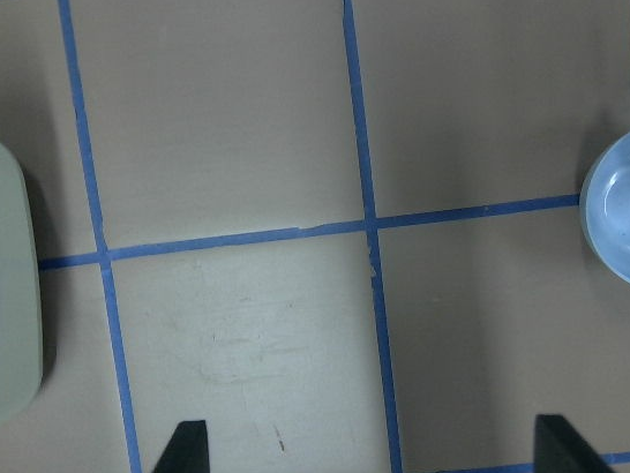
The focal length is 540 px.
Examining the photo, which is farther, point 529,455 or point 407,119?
point 529,455

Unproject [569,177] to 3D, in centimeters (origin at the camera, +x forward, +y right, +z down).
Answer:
(45.6, 21.8, -5.1)

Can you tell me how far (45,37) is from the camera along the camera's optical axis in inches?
18.07

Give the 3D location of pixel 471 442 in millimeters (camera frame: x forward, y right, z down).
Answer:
(501, 146, 193)

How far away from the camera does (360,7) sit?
440mm

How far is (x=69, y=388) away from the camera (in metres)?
0.511

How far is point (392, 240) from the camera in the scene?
1.552ft

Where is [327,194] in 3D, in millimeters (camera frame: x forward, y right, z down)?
(469, 11, -37)

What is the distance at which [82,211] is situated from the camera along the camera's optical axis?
0.484 meters

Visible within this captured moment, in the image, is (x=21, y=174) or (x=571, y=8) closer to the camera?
(x=571, y=8)

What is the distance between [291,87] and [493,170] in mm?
186

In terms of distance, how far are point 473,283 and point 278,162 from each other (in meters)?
0.202

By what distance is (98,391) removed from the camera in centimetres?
51.0

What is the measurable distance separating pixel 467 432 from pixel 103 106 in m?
0.438

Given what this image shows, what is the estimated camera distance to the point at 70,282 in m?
0.495

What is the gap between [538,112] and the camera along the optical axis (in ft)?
1.467

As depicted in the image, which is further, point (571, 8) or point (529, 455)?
point (529, 455)

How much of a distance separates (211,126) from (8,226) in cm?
18.2

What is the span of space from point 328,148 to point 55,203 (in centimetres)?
24.6

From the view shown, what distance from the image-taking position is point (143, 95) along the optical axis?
463 millimetres

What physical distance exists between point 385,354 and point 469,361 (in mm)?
76
